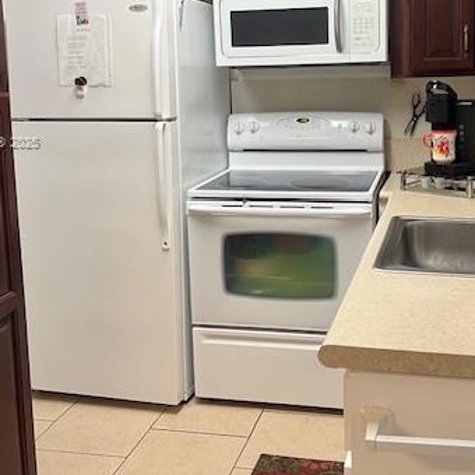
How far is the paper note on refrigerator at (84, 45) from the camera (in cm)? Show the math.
Edge pixels: (94, 13), (94, 87)
Physical size ≈ 28.8 cm
Apparent size = 87 - 13 = 74 px
Focal length ≈ 660 px
Distance from the camera = focal length · physical size / apparent size = 660 · 28.8 / 74 = 256.9 cm
